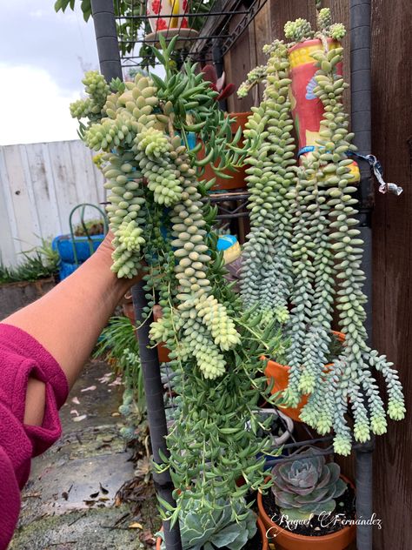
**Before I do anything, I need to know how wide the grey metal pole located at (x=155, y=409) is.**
0.8 inches

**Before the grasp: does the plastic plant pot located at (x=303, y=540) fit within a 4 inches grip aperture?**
No

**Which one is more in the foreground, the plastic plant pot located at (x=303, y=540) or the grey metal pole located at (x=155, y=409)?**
Closer: the grey metal pole

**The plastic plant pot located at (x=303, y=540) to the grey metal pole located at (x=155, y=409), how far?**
roughly 15.9 inches

